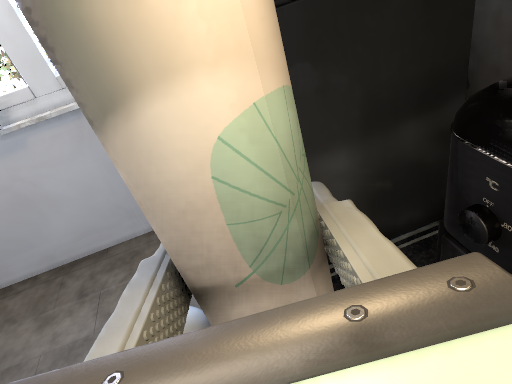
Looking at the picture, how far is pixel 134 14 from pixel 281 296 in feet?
0.329

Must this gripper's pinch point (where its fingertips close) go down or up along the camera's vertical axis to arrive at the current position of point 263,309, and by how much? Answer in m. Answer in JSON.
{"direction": "down", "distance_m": 0.028}

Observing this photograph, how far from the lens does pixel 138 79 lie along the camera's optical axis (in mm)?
75

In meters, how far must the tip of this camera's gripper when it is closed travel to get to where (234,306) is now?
0.066

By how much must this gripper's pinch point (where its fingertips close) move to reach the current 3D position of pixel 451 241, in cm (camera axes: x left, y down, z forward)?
(-25.0, 4.6, 23.6)

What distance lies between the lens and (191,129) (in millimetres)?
82

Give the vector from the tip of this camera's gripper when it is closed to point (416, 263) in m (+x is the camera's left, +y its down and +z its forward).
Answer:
(-0.294, 0.113, 0.420)

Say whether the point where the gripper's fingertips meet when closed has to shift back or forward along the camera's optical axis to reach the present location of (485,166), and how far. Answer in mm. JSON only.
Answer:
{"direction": "forward", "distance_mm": 140}

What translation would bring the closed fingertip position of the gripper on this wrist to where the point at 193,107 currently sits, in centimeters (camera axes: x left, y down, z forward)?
(1.2, -3.7, -10.5)

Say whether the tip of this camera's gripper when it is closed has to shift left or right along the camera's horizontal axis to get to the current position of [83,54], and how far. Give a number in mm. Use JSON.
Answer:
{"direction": "left", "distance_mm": 35}

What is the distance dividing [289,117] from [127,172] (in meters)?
0.051

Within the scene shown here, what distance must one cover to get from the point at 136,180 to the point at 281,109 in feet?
0.154

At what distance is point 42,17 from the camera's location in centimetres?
7.2

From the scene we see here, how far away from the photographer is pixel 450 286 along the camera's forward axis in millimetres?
64

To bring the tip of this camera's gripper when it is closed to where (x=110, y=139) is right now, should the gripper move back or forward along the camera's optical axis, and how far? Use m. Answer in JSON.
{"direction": "back", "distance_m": 0.095}

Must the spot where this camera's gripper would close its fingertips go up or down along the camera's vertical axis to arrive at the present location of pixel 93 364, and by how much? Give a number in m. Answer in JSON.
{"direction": "down", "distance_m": 0.021}

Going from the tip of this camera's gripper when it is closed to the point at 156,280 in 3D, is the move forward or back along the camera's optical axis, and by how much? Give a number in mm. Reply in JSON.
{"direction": "back", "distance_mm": 59}

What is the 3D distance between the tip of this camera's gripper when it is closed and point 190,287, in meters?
0.060

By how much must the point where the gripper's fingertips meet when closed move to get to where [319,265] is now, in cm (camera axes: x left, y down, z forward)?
(-3.0, 1.4, -4.7)

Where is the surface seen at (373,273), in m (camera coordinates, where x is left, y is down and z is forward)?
(-0.032, 0.022, 0.091)
